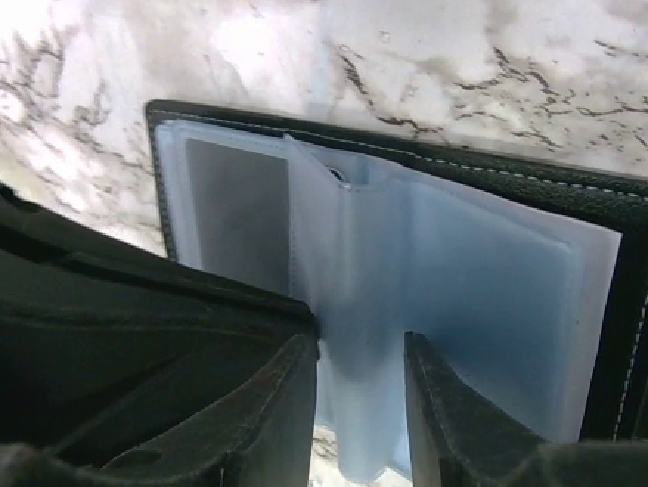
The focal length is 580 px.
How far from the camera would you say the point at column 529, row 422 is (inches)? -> 4.9in
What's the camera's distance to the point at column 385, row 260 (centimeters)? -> 14.1cm
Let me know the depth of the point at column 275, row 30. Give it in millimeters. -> 153mm
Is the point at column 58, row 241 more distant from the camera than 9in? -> no
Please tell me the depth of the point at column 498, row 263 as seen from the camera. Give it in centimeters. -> 12.0cm
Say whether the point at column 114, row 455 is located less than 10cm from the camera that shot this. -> no
